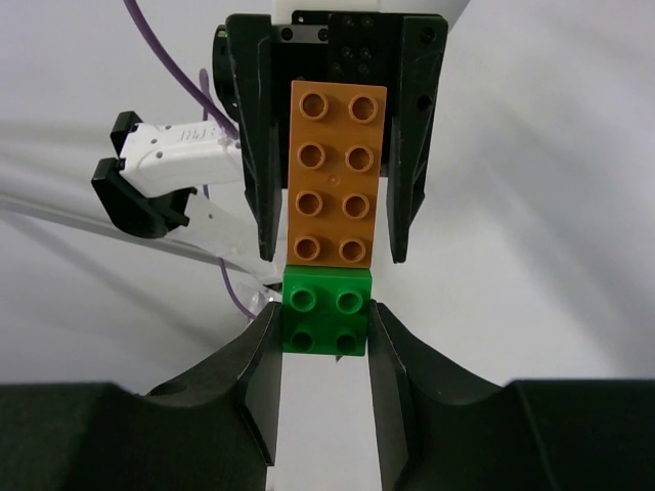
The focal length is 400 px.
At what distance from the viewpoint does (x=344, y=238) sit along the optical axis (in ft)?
0.470

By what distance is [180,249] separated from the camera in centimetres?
99.0

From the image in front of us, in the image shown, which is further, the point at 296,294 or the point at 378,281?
the point at 378,281

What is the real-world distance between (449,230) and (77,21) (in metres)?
0.710

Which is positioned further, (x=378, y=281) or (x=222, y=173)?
(x=378, y=281)

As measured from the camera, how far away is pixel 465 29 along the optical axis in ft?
2.142

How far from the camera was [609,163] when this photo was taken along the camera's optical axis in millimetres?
375

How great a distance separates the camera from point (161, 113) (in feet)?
2.614

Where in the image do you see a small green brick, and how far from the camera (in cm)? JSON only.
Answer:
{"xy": [325, 322], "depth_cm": 14.0}

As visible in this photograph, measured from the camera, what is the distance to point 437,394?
65 mm

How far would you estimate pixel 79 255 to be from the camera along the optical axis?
1.056 m

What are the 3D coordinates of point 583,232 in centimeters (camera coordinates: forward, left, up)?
(37.8, -23.6, 1.7)

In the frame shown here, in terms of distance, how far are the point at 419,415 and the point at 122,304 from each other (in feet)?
4.395

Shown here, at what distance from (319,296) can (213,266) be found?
1.079 m

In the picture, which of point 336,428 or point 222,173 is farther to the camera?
point 336,428

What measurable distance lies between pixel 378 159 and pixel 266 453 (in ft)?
0.319

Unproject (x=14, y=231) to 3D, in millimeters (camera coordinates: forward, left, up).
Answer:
(966, 778, 46)

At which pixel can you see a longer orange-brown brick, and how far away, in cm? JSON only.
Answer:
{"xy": [338, 174], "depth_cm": 14.0}

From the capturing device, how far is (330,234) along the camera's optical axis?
144mm
